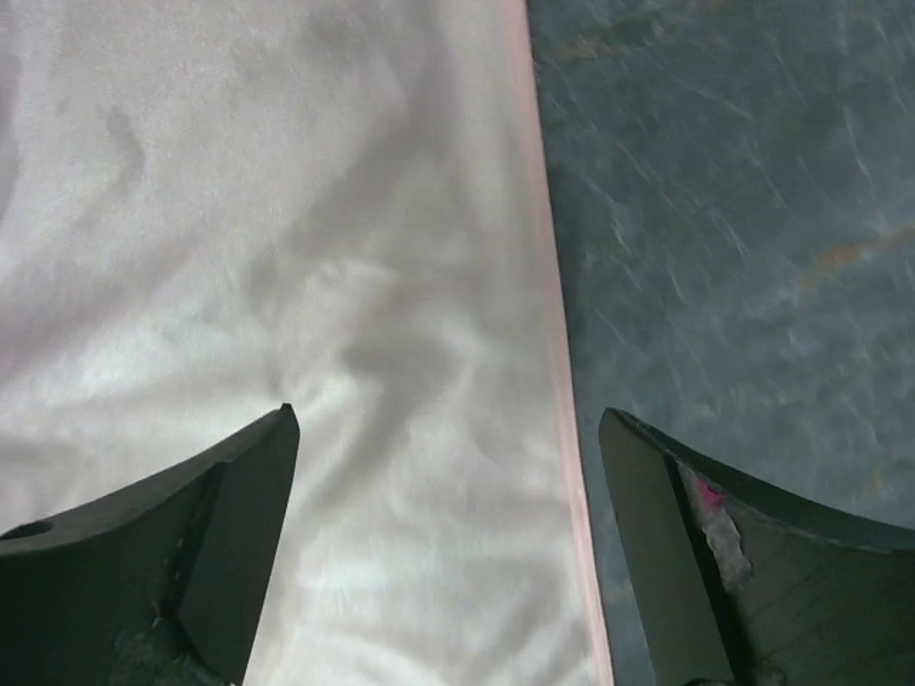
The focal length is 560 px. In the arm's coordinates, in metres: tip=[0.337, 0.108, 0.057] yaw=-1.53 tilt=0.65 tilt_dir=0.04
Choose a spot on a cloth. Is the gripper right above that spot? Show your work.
Cloth: pixel (272, 203)
Spot straight below the gripper: (448, 374)
Offset right in the picture ~ -0.057 m
Offset up in the picture ~ 0.058 m
Picture right, in the arm's axes = (cos(yaw), sin(yaw)) = (cos(-1.53), sin(-1.53)) = (0.041, -0.999)
Picture up, in the arm's axes = (-sin(yaw), cos(yaw)) = (0.999, 0.041)
Move = offset right * picture right + offset up * picture up = -0.057 * (0.041, -0.999) + 0.058 * (0.999, 0.041) = (0.056, 0.059) m
Goal = tip + move = (0.337, 0.108) + (0.056, 0.059) = (0.393, 0.167) m
Length of the move = sqrt(0.056**2 + 0.059**2) = 0.081 m
Lined up (within 0.02 m)? 0.081 >= 0.02, so no
